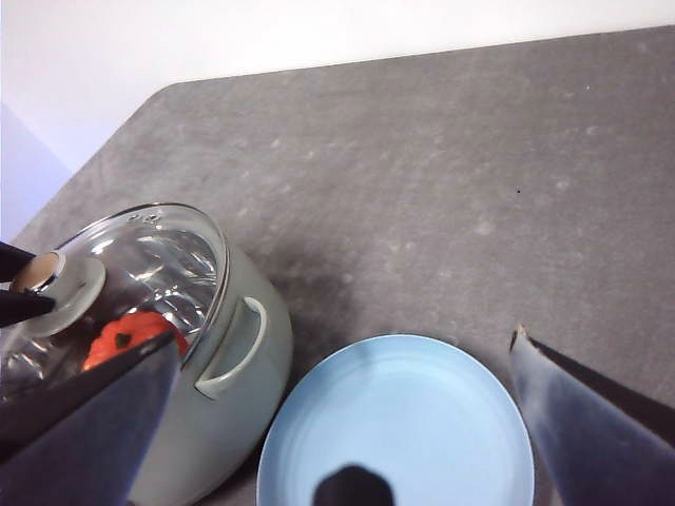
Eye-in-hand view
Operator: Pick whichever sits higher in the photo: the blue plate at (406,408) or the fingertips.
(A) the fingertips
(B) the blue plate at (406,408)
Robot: (A)
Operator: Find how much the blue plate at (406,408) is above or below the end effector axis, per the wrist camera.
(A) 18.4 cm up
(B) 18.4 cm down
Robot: (B)
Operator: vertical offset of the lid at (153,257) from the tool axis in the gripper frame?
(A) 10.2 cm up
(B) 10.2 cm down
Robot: (B)
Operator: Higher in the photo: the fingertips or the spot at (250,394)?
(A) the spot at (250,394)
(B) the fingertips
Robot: (B)
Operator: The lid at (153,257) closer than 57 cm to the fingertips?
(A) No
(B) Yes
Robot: (B)
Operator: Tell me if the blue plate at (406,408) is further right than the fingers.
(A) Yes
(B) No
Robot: (A)
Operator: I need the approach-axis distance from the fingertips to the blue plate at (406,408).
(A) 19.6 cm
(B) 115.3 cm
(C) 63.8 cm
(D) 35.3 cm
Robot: (A)
